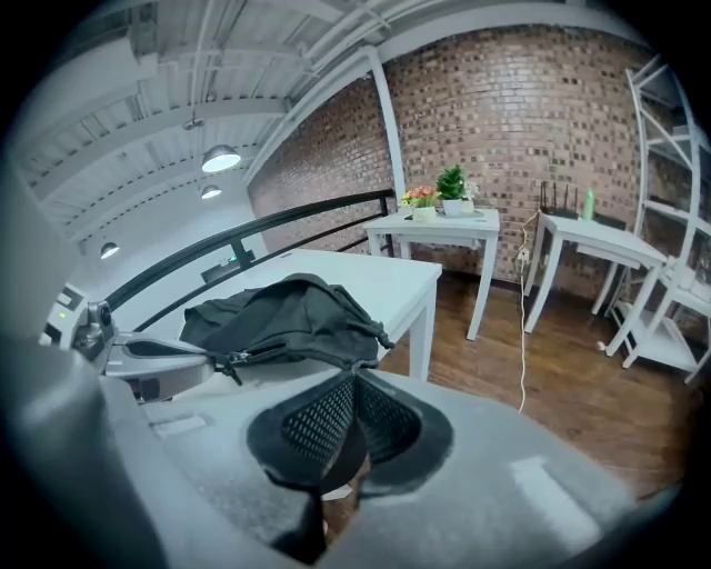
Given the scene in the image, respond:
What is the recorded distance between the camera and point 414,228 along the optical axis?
0.866 meters

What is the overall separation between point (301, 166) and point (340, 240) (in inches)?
56.78

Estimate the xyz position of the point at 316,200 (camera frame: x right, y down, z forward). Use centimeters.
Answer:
(-69.3, -141.5, 257.2)

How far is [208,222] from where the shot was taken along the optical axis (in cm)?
383.0

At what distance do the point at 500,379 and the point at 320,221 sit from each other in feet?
9.816

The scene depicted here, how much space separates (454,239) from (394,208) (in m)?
1.130

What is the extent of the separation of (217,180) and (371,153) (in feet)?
16.447

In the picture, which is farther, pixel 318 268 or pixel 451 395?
pixel 318 268

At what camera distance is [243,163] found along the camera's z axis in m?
3.694

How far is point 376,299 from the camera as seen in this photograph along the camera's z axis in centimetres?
31.3

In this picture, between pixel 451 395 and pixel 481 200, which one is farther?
pixel 481 200

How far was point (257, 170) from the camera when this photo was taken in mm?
3396

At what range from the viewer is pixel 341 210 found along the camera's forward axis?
7.601ft

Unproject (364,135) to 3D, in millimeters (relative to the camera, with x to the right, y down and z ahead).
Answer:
(78, -1672, 1494)

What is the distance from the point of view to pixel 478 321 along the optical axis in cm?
89.7

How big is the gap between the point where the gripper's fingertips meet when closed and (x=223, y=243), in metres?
1.010

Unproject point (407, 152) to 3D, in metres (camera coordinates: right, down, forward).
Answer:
(0.476, -1.290, 1.346)

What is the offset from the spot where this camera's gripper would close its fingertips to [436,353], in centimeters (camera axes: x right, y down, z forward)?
(51.1, 38.7, 88.2)

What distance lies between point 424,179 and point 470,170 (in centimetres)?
42.8

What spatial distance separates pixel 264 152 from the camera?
2.720m

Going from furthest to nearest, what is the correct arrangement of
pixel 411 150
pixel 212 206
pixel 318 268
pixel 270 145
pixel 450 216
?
pixel 212 206
pixel 270 145
pixel 411 150
pixel 450 216
pixel 318 268

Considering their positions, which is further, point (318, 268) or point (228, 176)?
point (228, 176)

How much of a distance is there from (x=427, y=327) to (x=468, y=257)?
1.432m

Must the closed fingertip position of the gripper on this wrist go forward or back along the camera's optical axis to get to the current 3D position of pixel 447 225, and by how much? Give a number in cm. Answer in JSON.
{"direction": "forward", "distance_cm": 64.8}

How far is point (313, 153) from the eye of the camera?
2.078m

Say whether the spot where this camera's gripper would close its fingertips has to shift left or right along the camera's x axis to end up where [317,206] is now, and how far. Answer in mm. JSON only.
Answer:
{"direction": "left", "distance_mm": 281}

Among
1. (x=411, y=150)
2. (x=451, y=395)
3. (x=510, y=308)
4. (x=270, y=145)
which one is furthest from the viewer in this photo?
(x=270, y=145)
